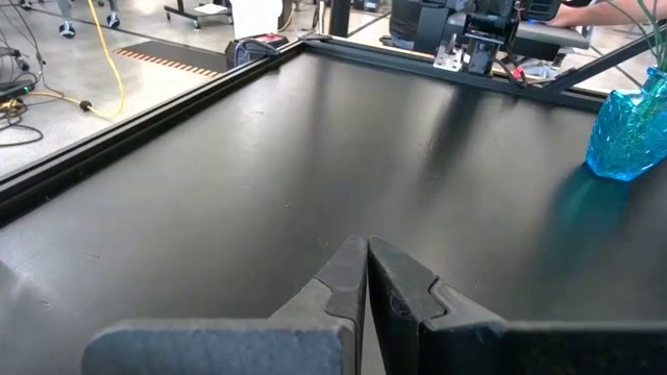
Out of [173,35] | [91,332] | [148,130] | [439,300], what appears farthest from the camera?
[173,35]

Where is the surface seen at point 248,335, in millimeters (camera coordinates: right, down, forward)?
(-9, 15, 34)

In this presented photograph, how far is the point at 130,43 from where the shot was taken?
3227 millimetres

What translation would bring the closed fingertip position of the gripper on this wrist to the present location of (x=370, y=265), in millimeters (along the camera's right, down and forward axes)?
(-1, 0, -22)

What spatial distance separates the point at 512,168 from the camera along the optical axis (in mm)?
411

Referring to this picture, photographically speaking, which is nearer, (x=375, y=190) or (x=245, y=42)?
(x=375, y=190)

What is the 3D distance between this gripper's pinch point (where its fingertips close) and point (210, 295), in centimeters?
16.1

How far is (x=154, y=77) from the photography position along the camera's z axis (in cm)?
265.5

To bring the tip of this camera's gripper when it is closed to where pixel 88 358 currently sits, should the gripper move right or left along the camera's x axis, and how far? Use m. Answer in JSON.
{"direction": "left", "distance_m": 0.036}

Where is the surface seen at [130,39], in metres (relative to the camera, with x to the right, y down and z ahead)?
(-2.037, -1.501, 3.307)

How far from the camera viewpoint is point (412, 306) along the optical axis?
6.3cm

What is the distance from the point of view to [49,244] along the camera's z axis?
24.8 cm

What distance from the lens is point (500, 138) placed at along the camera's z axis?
1.560 feet

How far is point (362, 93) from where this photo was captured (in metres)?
0.556

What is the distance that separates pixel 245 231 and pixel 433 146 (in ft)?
0.878

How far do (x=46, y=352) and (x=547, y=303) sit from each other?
1.077 ft

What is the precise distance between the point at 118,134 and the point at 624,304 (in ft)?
1.580

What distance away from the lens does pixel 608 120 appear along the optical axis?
39.9cm

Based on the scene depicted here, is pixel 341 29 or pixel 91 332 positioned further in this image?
pixel 341 29

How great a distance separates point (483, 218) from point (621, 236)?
0.451ft

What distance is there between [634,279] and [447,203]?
16.3 centimetres

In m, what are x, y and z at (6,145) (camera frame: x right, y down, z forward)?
(-1.719, -0.236, 1.743)

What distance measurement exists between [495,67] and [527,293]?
56.4cm

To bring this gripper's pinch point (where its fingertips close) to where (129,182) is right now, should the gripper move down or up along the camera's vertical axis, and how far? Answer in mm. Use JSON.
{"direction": "up", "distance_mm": 26}

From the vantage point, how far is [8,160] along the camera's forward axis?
1.643 m

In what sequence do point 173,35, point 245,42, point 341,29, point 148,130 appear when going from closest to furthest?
1. point 148,130
2. point 245,42
3. point 341,29
4. point 173,35

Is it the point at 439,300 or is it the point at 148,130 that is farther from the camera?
the point at 148,130
